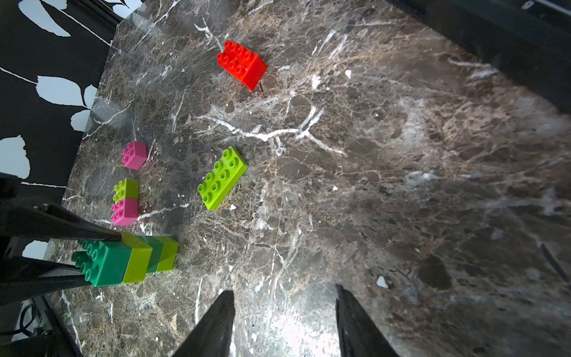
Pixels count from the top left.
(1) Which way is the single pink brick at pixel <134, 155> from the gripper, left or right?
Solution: left
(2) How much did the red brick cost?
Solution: Can't tell from the photo.
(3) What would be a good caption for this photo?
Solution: Colorful toy bricks on a brown marbled surface, with black gripper fingers at the edges.
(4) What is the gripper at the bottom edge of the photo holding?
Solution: Nothing.
